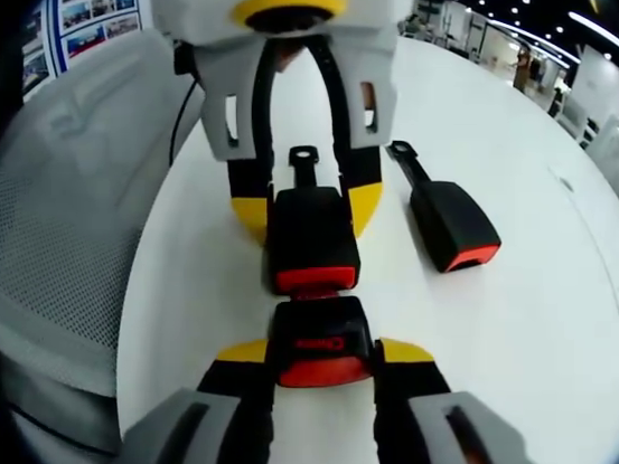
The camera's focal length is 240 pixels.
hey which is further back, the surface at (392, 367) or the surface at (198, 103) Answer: the surface at (198, 103)
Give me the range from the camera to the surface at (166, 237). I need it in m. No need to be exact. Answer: 0.17 meters
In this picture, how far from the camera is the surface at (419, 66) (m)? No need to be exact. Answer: 0.52 meters
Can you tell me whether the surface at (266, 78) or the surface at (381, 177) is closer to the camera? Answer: the surface at (266, 78)
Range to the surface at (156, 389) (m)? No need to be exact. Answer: 0.10 meters
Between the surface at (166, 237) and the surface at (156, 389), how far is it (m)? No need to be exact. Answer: 0.12 meters
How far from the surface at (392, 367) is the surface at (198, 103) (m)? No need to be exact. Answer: 0.43 meters
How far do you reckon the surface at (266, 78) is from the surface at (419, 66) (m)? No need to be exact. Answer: 0.69 meters
